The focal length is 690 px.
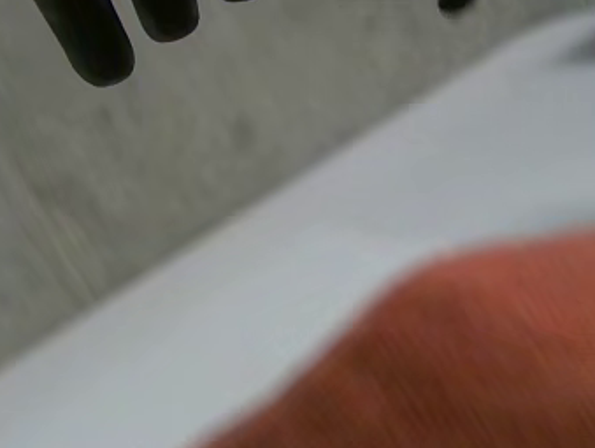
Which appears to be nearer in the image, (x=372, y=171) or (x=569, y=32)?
(x=372, y=171)

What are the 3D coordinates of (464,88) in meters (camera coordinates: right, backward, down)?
(0.183, -0.737, -0.148)

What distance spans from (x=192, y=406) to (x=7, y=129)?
364 millimetres

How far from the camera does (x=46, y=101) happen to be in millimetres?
629

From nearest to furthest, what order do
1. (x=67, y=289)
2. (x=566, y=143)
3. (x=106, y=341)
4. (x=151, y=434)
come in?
(x=151, y=434), (x=566, y=143), (x=106, y=341), (x=67, y=289)

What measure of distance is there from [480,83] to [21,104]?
455 millimetres

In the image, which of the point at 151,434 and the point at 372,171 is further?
the point at 372,171

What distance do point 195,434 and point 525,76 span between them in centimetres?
48.2

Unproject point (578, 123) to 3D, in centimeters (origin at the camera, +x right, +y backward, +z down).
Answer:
(19.6, -46.4, -7.0)

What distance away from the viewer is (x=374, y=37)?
2.555ft

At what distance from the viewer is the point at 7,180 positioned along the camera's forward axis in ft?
2.033

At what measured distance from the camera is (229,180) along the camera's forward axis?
711 millimetres

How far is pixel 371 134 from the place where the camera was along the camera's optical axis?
76.2 cm

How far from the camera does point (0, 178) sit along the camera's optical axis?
617 mm

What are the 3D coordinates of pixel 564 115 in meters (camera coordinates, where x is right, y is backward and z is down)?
(0.198, -0.494, -0.081)

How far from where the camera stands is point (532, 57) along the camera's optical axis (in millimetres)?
721

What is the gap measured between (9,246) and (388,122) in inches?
16.19

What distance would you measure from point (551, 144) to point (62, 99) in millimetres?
428

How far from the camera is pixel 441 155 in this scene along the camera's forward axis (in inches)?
21.70

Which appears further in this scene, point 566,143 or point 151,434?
point 566,143

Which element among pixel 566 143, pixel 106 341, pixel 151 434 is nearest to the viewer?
pixel 151 434

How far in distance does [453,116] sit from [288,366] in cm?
37.6

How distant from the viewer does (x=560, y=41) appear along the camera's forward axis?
72.6 centimetres
